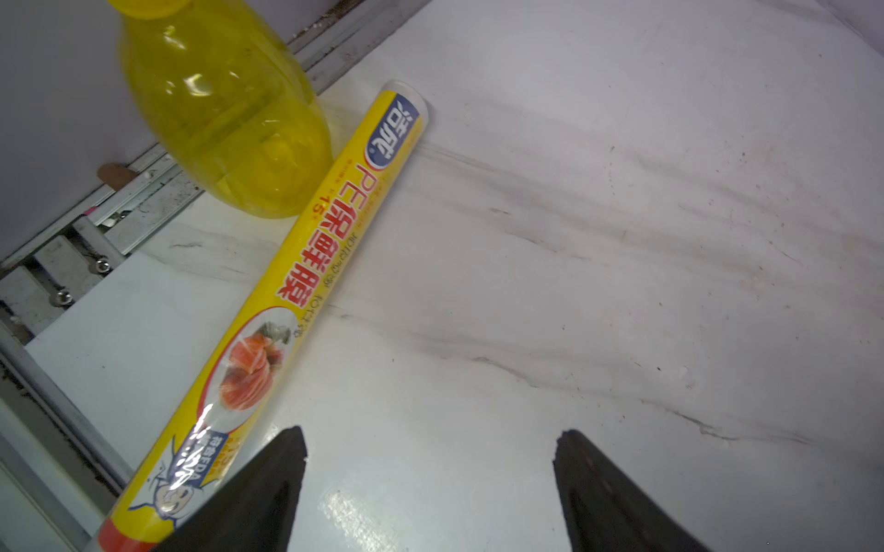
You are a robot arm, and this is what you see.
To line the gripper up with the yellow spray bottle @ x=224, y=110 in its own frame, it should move 10 cm left and 9 cm up.
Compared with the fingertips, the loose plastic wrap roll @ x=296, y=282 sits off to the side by 8 cm left.
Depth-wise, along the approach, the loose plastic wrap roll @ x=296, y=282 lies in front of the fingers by 10 cm.
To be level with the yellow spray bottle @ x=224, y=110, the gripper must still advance 9 cm.
